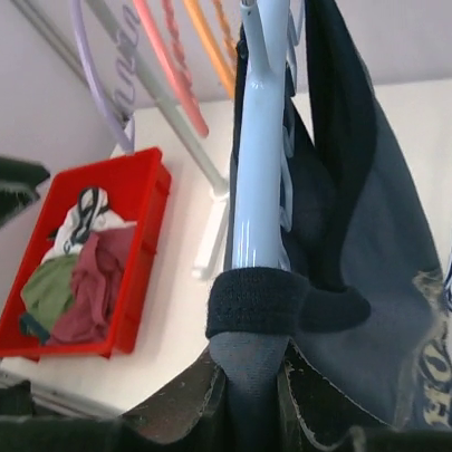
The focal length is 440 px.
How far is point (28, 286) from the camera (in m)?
0.83
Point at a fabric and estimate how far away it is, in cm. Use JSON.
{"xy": [99, 268], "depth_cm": 78.1}
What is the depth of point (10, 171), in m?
0.33
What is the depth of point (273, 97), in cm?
12.7
